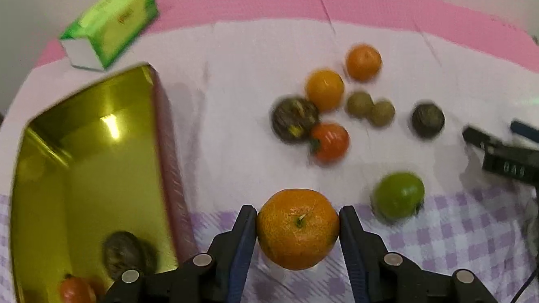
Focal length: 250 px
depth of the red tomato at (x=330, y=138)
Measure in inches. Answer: 7.1 in
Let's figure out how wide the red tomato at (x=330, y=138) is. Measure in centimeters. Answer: 2.8 cm
